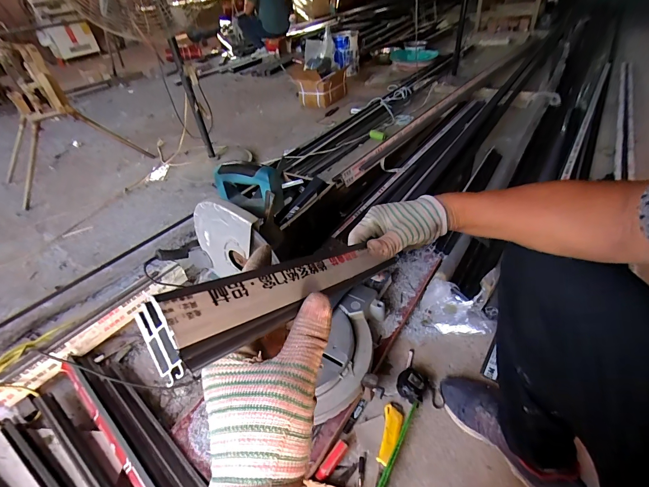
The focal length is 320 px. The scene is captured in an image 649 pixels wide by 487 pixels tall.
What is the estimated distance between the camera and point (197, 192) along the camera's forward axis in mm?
1553

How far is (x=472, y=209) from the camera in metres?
0.424

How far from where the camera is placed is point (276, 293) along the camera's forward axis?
0.229 meters

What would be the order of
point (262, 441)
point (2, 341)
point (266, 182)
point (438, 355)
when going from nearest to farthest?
point (262, 441), point (266, 182), point (438, 355), point (2, 341)

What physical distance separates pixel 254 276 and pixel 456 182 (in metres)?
1.457

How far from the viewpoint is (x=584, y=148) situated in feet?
4.921

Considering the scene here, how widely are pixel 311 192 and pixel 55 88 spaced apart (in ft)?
4.449

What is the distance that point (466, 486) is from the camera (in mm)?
623

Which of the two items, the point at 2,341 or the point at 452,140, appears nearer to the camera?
the point at 2,341

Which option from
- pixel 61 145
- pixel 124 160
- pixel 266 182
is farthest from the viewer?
pixel 61 145

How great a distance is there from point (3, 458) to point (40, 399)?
124 mm

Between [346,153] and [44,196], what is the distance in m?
1.566

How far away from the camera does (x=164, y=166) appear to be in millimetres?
1772

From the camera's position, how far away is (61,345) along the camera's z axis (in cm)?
83.5

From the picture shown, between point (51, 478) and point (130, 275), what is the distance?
0.629 metres

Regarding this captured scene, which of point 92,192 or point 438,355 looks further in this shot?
point 92,192

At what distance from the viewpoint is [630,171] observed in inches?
54.72

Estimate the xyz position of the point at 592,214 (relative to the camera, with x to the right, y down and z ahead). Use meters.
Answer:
(0.302, -0.032, 0.365)

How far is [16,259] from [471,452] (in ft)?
5.430

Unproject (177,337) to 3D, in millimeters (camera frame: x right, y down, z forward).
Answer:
(-71, 46, 158)

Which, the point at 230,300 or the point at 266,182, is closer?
the point at 230,300

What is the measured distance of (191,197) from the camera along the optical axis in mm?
1522

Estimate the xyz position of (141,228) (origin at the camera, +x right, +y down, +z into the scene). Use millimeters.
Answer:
(-776, -64, 1378)
